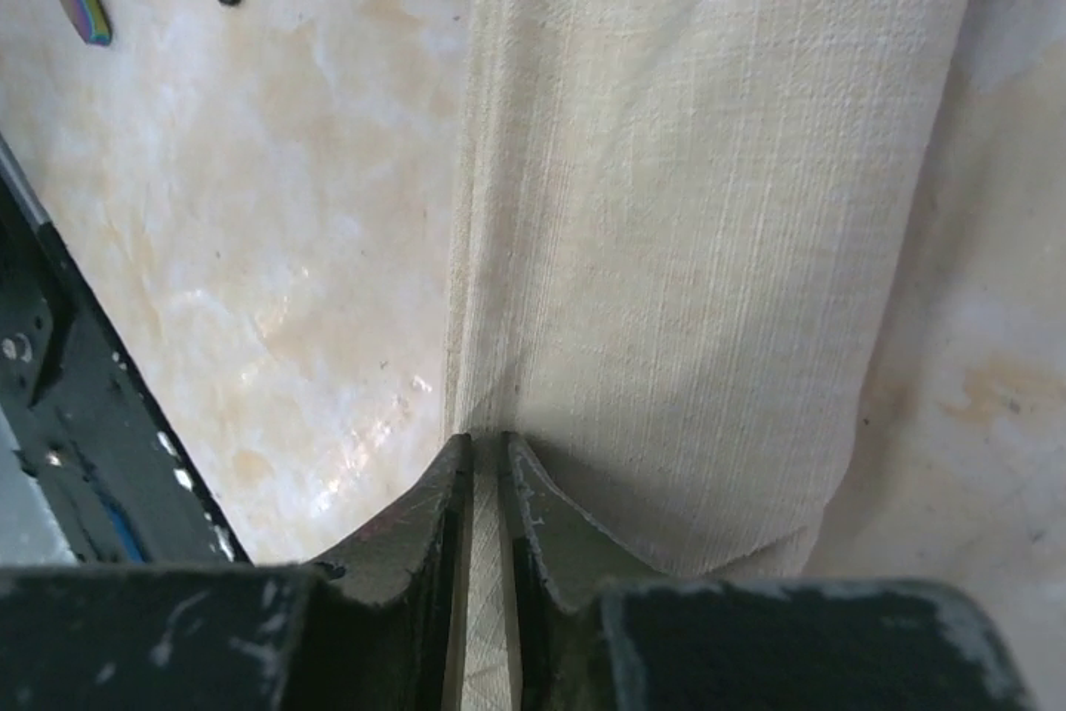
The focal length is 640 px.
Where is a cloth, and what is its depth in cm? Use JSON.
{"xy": [693, 139], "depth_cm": 11.5}
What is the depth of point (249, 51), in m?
0.194
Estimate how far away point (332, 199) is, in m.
0.182
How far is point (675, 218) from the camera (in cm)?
12.0
